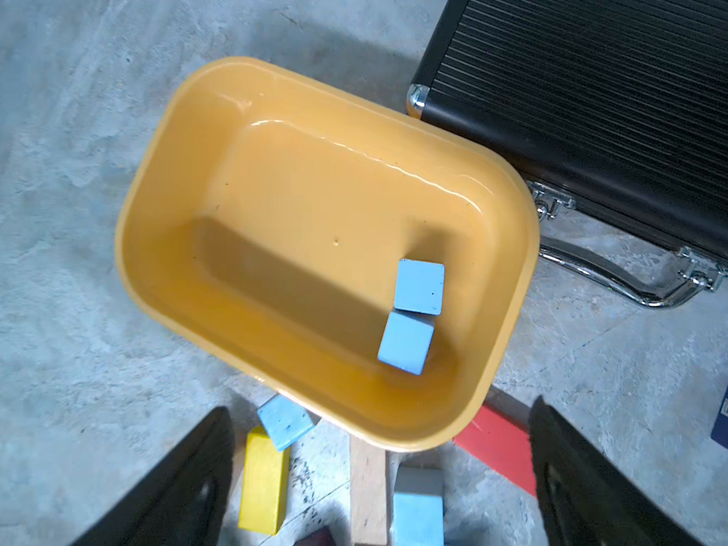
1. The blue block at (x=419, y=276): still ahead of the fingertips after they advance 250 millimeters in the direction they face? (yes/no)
no
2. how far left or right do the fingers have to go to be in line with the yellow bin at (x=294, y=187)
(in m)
left 0.063 meters
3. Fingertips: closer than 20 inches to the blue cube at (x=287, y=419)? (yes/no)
yes
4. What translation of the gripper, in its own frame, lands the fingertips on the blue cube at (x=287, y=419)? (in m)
left 0.058 meters, down 0.128 meters and forward 0.095 meters
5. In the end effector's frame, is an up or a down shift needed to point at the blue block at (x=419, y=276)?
down
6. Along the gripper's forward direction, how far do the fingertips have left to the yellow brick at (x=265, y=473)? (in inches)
roughly 3.5 inches
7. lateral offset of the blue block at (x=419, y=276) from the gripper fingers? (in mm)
right 28 millimeters
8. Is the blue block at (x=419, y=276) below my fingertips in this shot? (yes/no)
no
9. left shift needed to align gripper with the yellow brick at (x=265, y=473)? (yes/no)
yes
